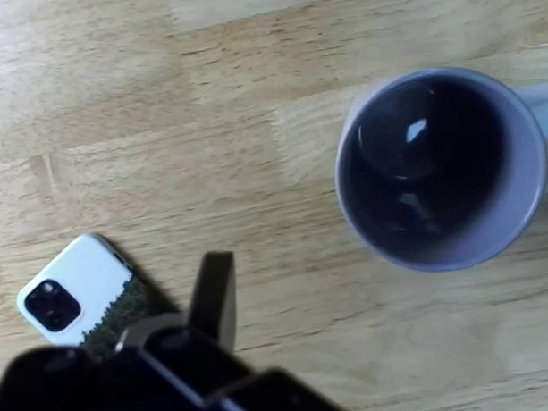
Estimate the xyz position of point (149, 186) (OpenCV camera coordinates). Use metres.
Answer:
(-0.077, -0.012, 0.407)

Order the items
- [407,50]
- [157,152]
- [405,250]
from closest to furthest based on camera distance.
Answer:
[405,250], [407,50], [157,152]

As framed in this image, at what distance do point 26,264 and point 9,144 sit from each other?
7.8cm

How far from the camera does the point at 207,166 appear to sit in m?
0.400

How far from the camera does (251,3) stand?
1.226 feet

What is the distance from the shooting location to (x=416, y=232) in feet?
1.023

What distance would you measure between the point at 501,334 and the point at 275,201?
16.7cm

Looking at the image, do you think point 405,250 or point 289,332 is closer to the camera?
point 405,250

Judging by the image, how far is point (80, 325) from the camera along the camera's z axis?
16.72 inches

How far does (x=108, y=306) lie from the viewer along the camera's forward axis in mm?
419

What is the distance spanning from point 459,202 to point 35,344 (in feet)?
0.955

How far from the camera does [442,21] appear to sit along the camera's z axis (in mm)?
368

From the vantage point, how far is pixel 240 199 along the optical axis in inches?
15.90

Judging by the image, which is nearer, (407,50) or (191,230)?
(407,50)

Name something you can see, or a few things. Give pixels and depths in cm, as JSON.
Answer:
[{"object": "cup", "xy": [441, 170], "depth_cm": 37.8}]

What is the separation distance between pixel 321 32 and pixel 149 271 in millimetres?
183

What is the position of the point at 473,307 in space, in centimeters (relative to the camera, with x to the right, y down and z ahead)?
(12.5, 6.4, 40.9)

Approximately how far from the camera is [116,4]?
0.381 m
